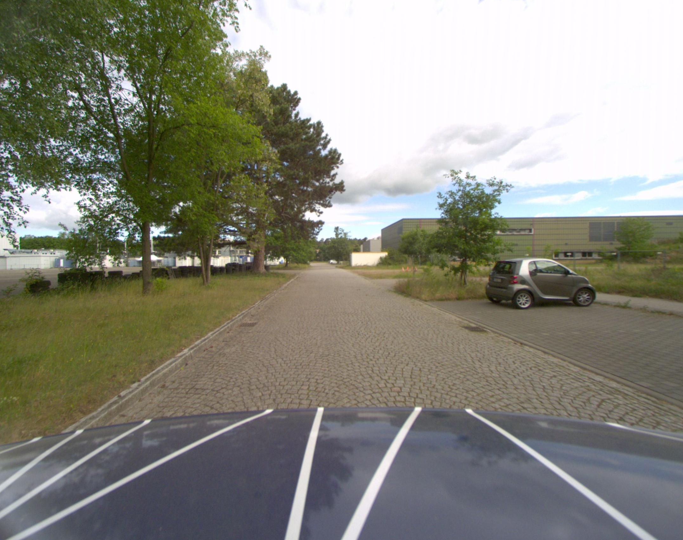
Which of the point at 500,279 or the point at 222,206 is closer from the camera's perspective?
the point at 500,279

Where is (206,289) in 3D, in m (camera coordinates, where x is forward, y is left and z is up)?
(12.84, 6.24, -0.88)

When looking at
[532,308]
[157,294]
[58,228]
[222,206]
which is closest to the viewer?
[532,308]

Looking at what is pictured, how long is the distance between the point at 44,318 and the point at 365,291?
12.4m

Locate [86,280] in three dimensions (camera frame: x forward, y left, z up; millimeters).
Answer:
(11946, 11284, -467)

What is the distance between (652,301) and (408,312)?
8.41 metres

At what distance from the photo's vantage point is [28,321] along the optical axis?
5868mm

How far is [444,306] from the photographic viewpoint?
1105 cm

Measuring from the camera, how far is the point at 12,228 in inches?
276

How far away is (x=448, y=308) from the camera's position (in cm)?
1047

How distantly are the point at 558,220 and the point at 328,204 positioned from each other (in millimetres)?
63331

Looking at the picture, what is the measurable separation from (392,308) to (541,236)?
71349 millimetres

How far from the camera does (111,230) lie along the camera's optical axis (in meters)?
10.3

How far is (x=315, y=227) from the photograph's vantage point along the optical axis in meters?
28.7

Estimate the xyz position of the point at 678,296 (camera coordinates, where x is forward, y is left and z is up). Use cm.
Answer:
(1002, -1066, -82)

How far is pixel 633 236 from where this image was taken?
5083 cm

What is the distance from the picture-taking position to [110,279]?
11.3m

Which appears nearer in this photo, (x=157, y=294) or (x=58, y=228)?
(x=157, y=294)

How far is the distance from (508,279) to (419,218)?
58.1 metres

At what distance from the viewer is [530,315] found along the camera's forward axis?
9167 millimetres

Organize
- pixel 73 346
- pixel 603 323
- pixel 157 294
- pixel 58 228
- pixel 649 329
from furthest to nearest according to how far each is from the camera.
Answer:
pixel 58 228 > pixel 157 294 > pixel 603 323 > pixel 649 329 > pixel 73 346

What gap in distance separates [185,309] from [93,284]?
7.24 meters

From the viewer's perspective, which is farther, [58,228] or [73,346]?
[58,228]
